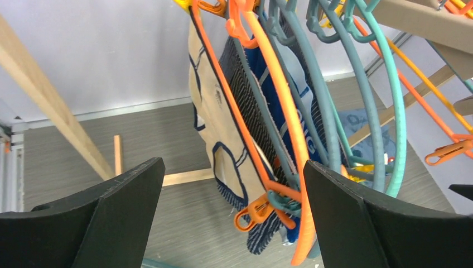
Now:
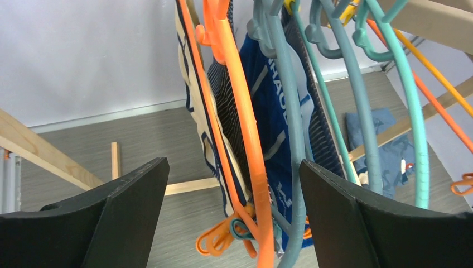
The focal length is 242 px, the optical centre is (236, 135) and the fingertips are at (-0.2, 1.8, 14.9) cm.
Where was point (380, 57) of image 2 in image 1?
[366, 39]
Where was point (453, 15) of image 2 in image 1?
[418, 9]
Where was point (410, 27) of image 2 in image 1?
[388, 20]
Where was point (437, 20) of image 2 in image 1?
[407, 13]
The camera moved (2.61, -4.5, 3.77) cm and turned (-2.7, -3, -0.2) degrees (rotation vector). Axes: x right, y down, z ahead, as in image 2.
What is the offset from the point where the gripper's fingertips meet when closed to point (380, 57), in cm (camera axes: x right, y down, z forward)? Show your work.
In image 1: (366, 39)
Lens distortion: small
Corrected for the turn = (366, 39) rotated by (2.7, 3, 0.2) degrees = (386, 23)
Disparity in y = 23 − 57 = -34 px
Pixels from centre = 23 − 135 = -112 px
Depth = (focal length × move down − pixels from centre × move ahead) ÷ disparity = (242 × (-4.5) − (-112) × 3.77) ÷ (-34) = (-1089 − (-422.24)) ÷ (-34) = -666.76 ÷ (-34) = 19.6 cm
Right of the camera ≈ 11.8 cm
Down from the camera ≈ -6.4 cm
Offset = (right, down, depth) − fingertips = (11.8, -6.4, 19.6) − (-0.2, 1.8, 14.9) = (12.0, -8.2, 4.7) cm
Is that point where the fingertips would close? no
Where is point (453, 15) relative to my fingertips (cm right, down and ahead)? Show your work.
In image 1: (418, 9)
Lens distortion: small
Corrected for the turn = (418, 9) rotated by (2.7, 3, 0.2) degrees = (445, -11)
Disparity in y = -11 − 15 = -26 px
Pixels from centre = -11 − 135 = -146 px
Depth = (focal length × move down − pixels from centre × move ahead) ÷ disparity = (242 × (-4.5) − (-146) × 3.77) ÷ (-26) = (-1089 − (-550.42)) ÷ (-26) = -538.58 ÷ (-26) = 20.7 cm
Right of the camera ≈ 18.8 cm
Down from the camera ≈ -10.3 cm
Offset = (right, down, depth) − fingertips = (18.8, -10.3, 20.7) − (-0.2, 1.8, 14.9) = (19.0, -12.1, 5.8) cm
Is that point where the fingertips would close? no
